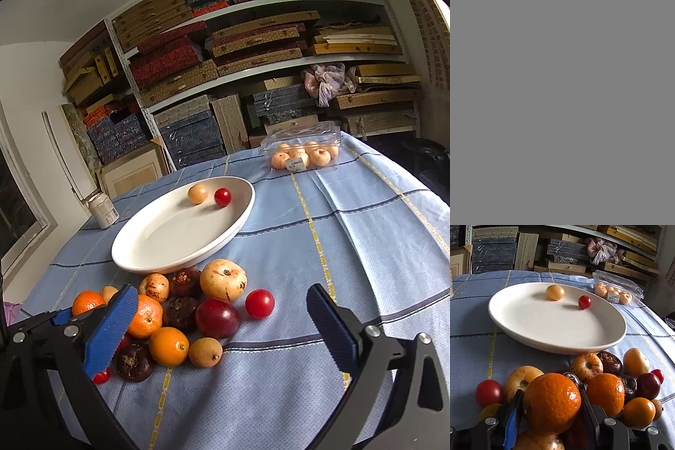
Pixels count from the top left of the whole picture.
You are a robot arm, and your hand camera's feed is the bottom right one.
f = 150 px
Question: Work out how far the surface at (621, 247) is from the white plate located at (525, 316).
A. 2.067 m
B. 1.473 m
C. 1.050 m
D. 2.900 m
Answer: B

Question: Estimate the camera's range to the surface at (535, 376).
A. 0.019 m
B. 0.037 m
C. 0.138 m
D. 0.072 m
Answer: C

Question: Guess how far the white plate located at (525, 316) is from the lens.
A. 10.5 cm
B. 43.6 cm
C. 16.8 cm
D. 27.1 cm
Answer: D

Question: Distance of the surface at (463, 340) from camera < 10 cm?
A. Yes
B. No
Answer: B

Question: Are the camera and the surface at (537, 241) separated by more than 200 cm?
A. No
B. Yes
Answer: A

